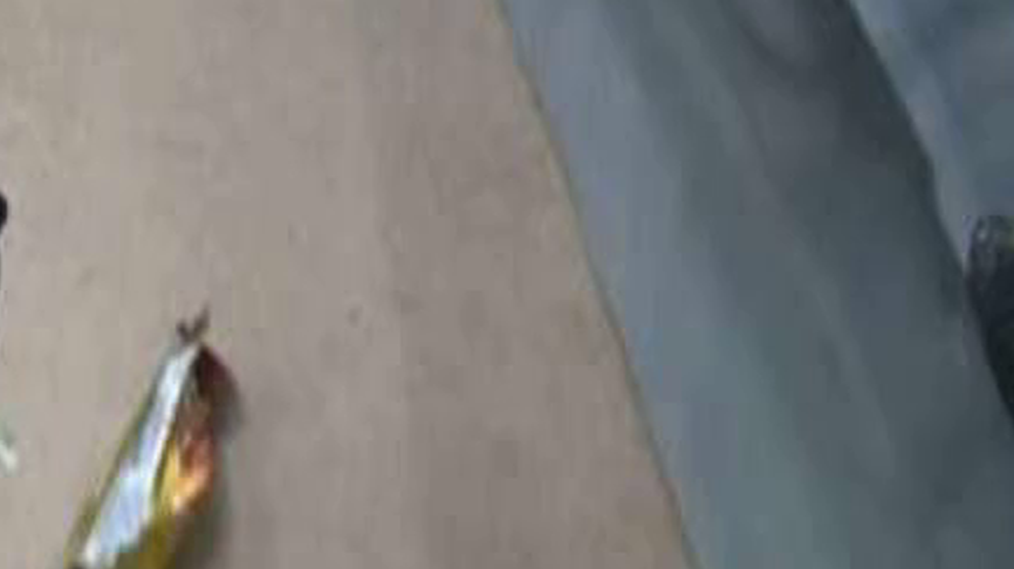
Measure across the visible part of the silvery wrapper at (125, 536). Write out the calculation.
Actual size ≈ 4.7 cm
Opposite edges: (83, 514), (174, 563)
Size in the image = √((174 - 83)² + (563 - 514)²) = 103 px
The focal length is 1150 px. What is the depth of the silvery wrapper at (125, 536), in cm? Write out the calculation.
Distance = focal length × actual size / size in the image = 1150 × 4.7 / 103 = 52.5 cm
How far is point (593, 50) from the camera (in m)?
0.70
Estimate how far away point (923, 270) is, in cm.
32.4
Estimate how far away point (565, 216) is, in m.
0.80
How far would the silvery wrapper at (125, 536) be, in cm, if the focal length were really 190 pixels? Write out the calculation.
Distance = focal length × actual size / size in the image = 190 × 4.7 / 103 = 8.7 cm
